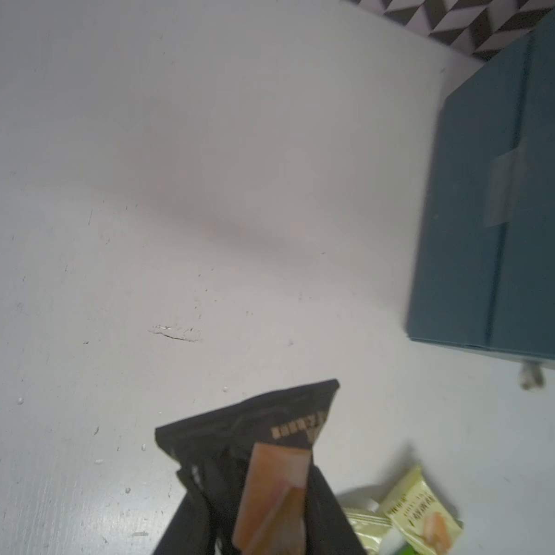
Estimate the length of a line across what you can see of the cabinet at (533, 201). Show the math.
Real size: about 29.5 cm
Endpoints: (533, 29), (533, 383)
Size in the image = 383 - 29 = 354 px
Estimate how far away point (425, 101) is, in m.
0.30
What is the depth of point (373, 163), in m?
0.29
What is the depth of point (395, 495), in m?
0.27
